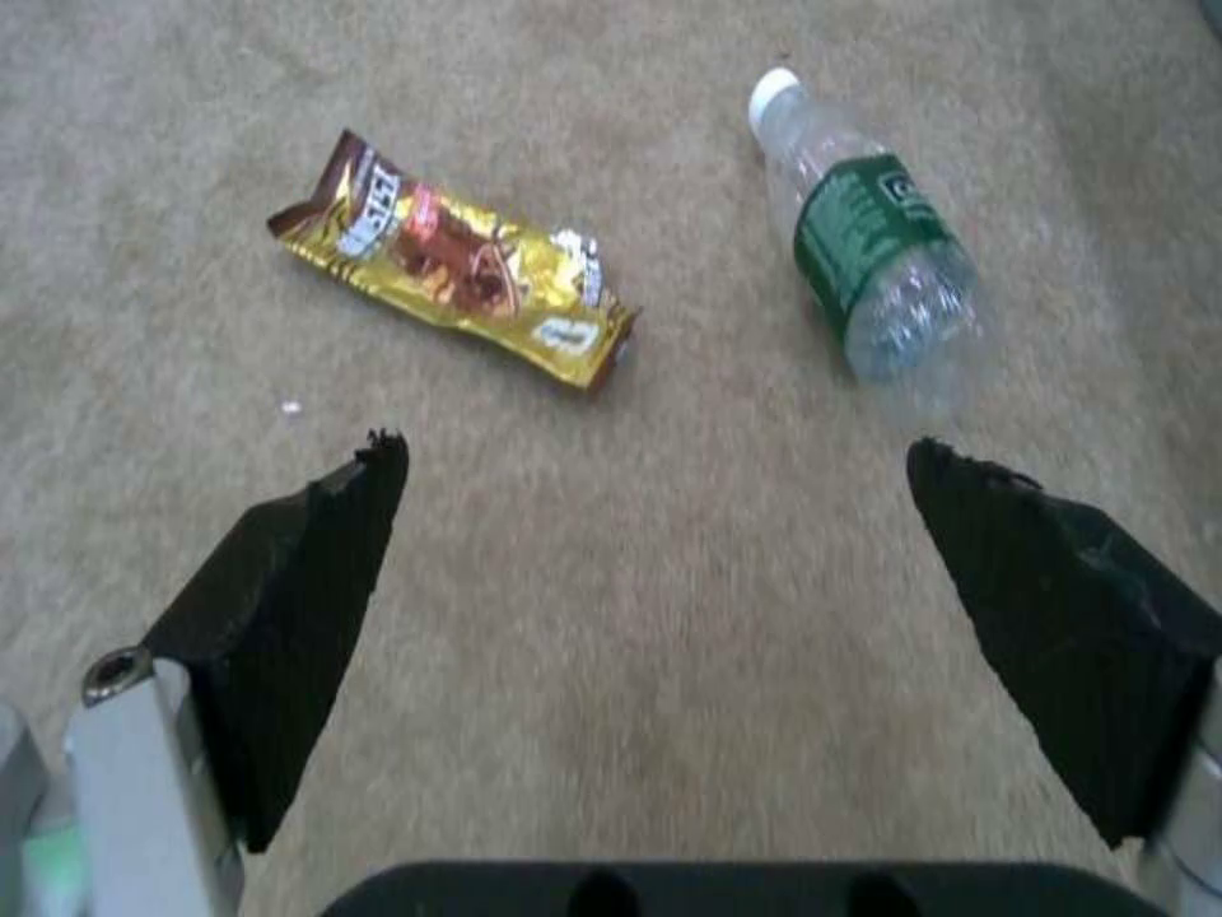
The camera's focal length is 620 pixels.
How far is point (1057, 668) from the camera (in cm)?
8.8
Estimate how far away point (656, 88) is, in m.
0.41
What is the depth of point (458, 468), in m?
0.29
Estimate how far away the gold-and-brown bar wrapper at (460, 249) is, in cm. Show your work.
True size ≈ 7.0 cm
Endpoints: (428, 322), (480, 206)
Apparent size = √((480 - 428)² + (322 - 206)²) = 127 px
Depth = focal length · true size / apparent size = 620 · 7.0 / 127 = 34.2 cm
